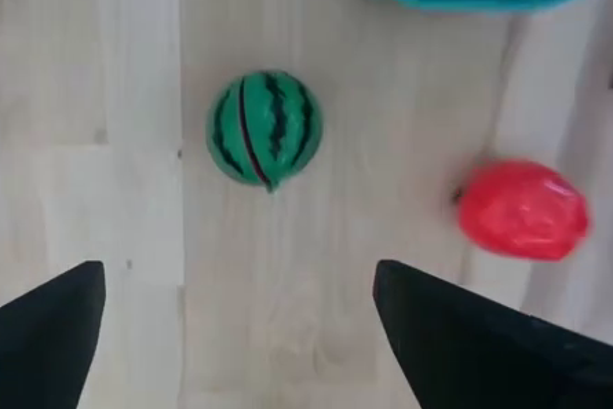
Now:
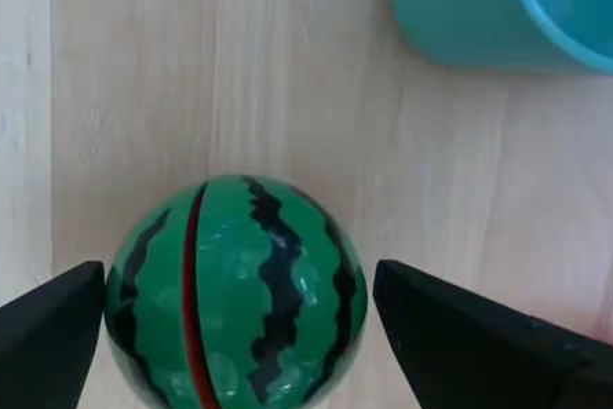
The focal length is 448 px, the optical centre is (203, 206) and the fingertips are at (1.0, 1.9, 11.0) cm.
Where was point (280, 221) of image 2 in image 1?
[278, 88]
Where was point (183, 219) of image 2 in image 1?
[237, 92]
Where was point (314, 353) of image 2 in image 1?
[295, 139]
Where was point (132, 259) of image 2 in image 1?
[218, 111]
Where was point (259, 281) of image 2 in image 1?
[269, 112]
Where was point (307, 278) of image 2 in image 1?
[290, 110]
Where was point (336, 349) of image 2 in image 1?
[305, 137]
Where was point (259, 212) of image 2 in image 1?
[269, 86]
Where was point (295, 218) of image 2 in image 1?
[284, 86]
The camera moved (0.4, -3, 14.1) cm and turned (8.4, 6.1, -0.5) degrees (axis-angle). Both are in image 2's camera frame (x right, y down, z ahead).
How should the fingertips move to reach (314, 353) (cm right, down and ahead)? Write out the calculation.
Match in image 1: (295, 139)
Lens distortion: small
Without the rotation = (295, 139) rotated by (-8.4, -6.1, 0.5) degrees = (246, 206)
Disparity in y = 206 − 353 = -147 px
Pixels from centre = 206 − 206 = 0 px
Depth = (focal length × move down − pixels from centre × move ahead) / disparity = (448 × (-3) − 0 × 14.1) / (-147) = (-1344 − 0) / (-147) = -1344 / (-147) = 9.1 cm
Right of the camera = (x − centre x) × depth / focal length = (314 − 203) × 9.1 / 448 = 2.3 cm
Down from the camera = (y − centre y) × depth / focal length = (353 − 206) × 9.1 / 448 = 3.0 cm
From the fingertips = (right, down, depth) − fingertips = (2.3, 3.0, 9.1) − (1.0, 1.9, 11.0) = (1.3, 1.1, -1.9) cm
Would closing now pinch that exact spot? yes
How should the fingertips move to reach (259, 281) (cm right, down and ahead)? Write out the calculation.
Match in image 1: (269, 112)
Lens distortion: small
Without the rotation = (269, 112) rotated by (-8.4, -6.1, 0.5) degrees = (220, 180)
Disparity in y = 180 − 281 = -101 px
Pixels from centre = 180 − 206 = -26 px
Depth = (focal length × move down − pixels from centre × move ahead) / disparity = (448 × (-3) − (-26) × 14.1) / (-101) = (-1344 − (-366.6)) / (-101) = -977.4 / (-101) = 9.7 cm
Right of the camera = (x − centre x) × depth / focal length = (259 − 203) × 9.7 / 448 = 1.2 cm
Down from the camera = (y − centre y) × depth / focal length = (281 − 206) × 9.7 / 448 = 1.6 cm
From the fingertips = (right, down, depth) − fingertips = (1.2, 1.6, 9.7) − (1.0, 1.9, 11.0) = (0.2, -0.3, -1.3) cm
Would closing now pinch that exact spot? yes
